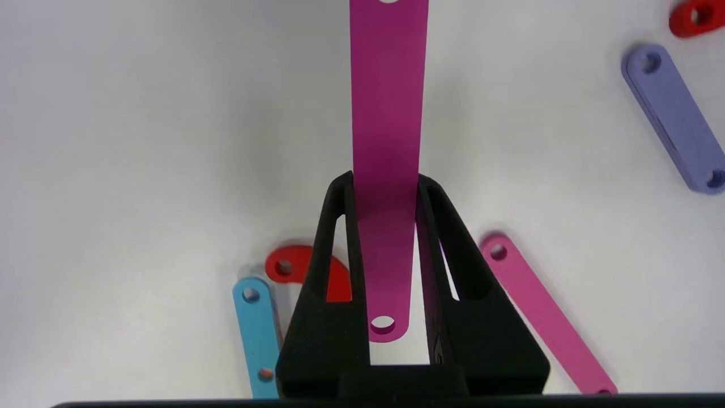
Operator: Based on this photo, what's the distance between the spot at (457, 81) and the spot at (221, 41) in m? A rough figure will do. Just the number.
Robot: 0.12
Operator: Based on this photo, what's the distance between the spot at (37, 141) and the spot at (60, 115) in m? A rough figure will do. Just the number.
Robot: 0.02
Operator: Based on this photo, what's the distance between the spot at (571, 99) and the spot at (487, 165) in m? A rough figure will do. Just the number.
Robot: 0.05
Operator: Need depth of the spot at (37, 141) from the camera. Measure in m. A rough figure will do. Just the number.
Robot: 0.20
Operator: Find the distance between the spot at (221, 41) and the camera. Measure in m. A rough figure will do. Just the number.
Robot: 0.19
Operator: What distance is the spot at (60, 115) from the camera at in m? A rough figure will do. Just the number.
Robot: 0.20
